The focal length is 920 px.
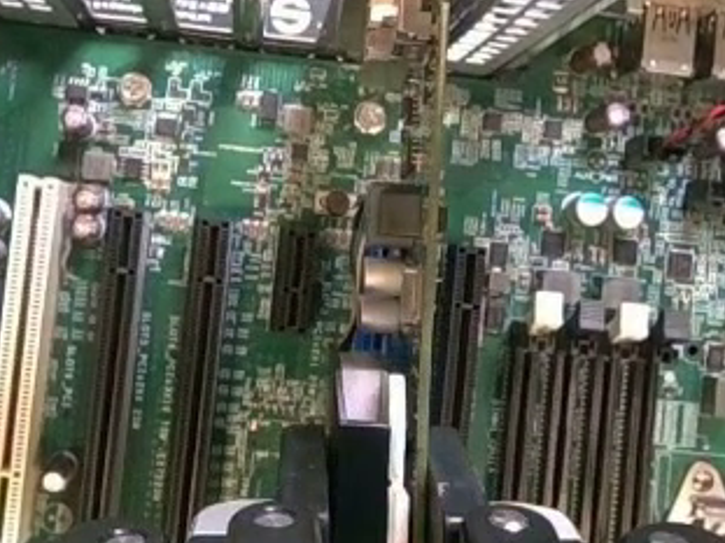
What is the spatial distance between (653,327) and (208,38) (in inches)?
5.06

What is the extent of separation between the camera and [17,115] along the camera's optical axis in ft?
0.708

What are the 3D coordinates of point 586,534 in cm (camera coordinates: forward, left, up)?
(23.2, -5.4, -6.4)

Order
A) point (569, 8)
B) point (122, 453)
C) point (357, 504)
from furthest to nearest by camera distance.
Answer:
point (122, 453) > point (569, 8) > point (357, 504)

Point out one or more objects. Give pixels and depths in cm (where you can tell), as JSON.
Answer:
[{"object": "green motherboard", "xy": [674, 231], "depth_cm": 23.9}, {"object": "gpu", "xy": [392, 259]}]

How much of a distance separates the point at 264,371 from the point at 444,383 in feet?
0.143

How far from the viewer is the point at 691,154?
23.8 cm

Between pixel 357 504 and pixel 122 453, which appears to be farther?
pixel 122 453

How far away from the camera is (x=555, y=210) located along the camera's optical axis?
0.770 ft

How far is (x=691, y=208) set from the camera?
0.239m

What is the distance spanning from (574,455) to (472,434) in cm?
2.6

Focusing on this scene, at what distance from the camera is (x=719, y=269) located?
24.0 cm

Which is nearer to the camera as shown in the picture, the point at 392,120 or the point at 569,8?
the point at 569,8

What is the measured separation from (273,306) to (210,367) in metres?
0.021

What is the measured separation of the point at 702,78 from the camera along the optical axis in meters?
0.226

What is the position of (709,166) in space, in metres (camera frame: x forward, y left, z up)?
(0.238, -0.088, 0.027)

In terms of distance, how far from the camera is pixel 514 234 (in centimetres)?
23.3

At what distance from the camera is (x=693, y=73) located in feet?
0.738
